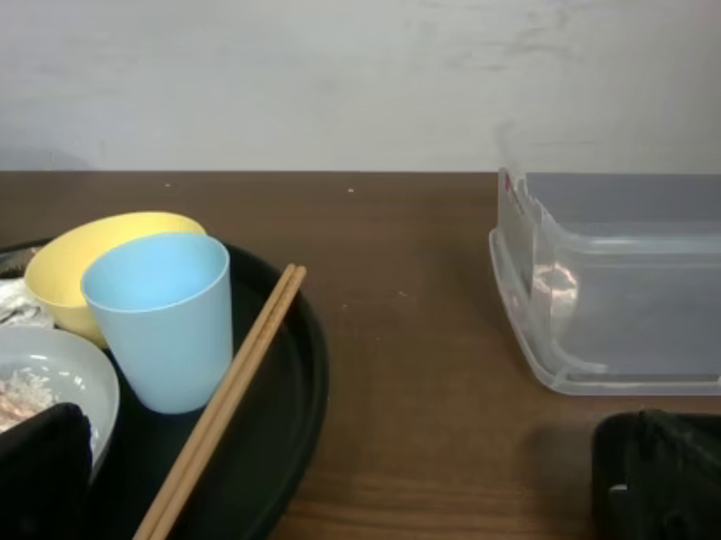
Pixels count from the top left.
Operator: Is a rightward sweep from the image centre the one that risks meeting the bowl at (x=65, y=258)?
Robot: no
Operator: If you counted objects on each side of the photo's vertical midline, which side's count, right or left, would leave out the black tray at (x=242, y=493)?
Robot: right
